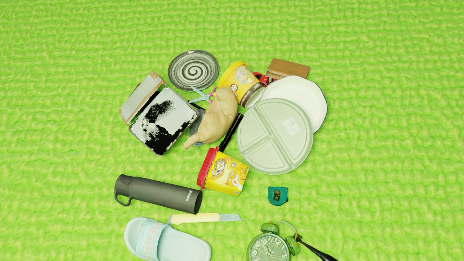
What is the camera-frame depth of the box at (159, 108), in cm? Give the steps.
Edge pixels: (131, 93), (180, 136)
True size across the line of sight ≈ 19.8 cm
Size in pixels = √((180 - 131)² + (136 - 93)²) = 65 px
Focal length ≈ 330 px
Depth = focal length · true size / size in pixels = 330 · 19.8 / 65 = 100.5 cm
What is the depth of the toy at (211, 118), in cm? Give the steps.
Edge pixels: (225, 87), (186, 149)
True size across the line of sight ≈ 21.7 cm
Size in pixels = √((225 - 186)² + (149 - 87)²) = 73 px
Depth = focal length · true size / size in pixels = 330 · 21.7 / 73 = 98.1 cm
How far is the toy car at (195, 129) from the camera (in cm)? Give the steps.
Edge pixels: (197, 109), (196, 146)
True size across the line of sight ≈ 11.7 cm
Size in pixels = √((197 - 196)² + (146 - 109)²) = 37 px
Depth = focal length · true size / size in pixels = 330 · 11.7 / 37 = 104.4 cm
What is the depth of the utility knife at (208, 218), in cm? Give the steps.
Edge pixels: (167, 219), (239, 215)
True size across the line of sight ≈ 19.8 cm
Size in pixels = √((239 - 167)² + (219 - 215)²) = 72 px
Depth = focal length · true size / size in pixels = 330 · 19.8 / 72 = 90.8 cm
